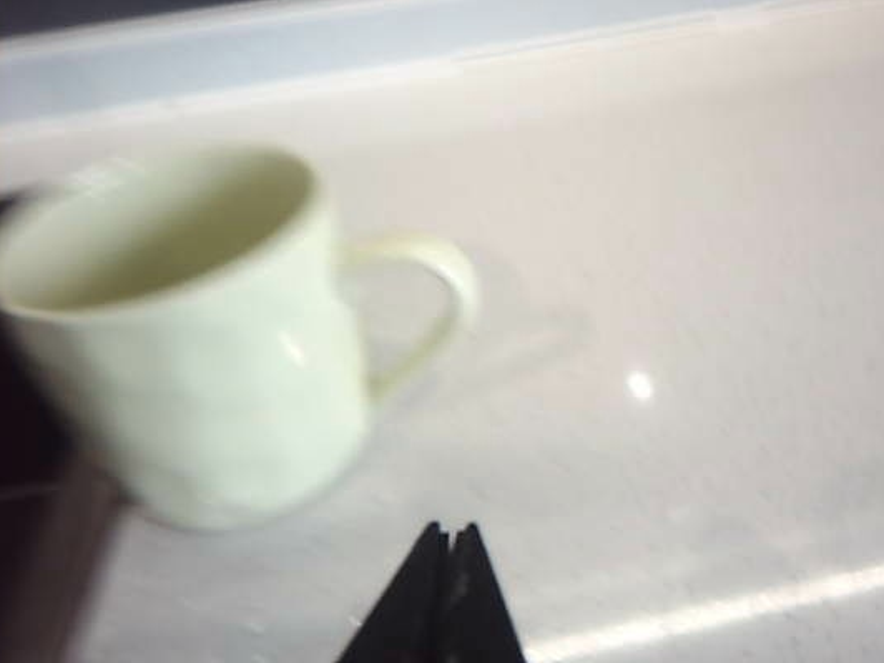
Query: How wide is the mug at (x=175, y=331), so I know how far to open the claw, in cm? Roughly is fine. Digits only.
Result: 9
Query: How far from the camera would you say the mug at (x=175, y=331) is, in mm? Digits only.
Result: 187
